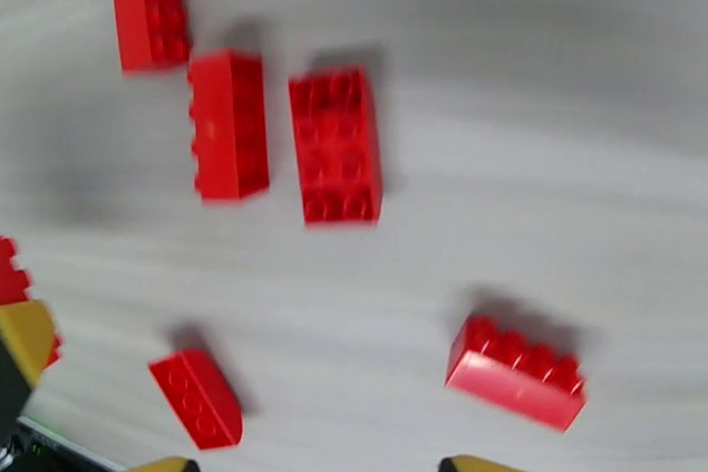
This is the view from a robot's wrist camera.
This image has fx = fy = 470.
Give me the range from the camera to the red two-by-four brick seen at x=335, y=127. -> 18.1 centimetres
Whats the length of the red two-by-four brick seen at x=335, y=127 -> 6.1 centimetres
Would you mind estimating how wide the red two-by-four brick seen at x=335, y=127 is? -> 3.3 centimetres
